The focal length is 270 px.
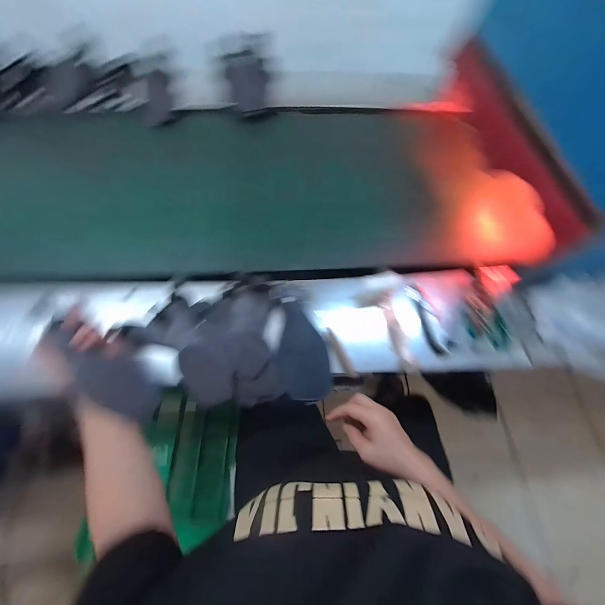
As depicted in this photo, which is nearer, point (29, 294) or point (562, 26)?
point (562, 26)

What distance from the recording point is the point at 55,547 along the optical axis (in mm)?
1133

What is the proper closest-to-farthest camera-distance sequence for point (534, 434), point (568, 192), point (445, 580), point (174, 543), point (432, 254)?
point (445, 580) < point (174, 543) < point (568, 192) < point (432, 254) < point (534, 434)

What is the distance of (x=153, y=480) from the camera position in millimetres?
411

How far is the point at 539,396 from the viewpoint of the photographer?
1565mm

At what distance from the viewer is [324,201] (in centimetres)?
77.3

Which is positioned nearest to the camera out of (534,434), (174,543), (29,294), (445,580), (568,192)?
(445,580)

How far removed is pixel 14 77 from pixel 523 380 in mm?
2601

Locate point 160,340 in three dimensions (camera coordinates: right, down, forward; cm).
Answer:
(-27.4, 7.4, 53.1)

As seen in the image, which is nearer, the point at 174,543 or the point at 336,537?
the point at 336,537

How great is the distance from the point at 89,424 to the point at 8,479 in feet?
4.270

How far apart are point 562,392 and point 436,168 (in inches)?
60.41

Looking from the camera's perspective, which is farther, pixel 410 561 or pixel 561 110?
pixel 561 110

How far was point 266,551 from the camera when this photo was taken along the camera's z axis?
9.57 inches

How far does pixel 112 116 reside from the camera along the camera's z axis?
32.56 inches

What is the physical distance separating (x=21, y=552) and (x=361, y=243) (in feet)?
5.739

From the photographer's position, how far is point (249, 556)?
24.2 centimetres

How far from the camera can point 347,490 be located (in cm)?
28.8

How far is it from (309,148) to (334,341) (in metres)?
0.529

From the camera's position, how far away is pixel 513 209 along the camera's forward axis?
0.854 metres

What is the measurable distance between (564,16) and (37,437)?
204.2 cm

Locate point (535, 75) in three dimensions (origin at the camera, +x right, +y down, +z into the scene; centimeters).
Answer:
(44.2, -43.2, 52.3)

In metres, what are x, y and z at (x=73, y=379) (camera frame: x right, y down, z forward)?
(-0.355, 0.120, 0.425)
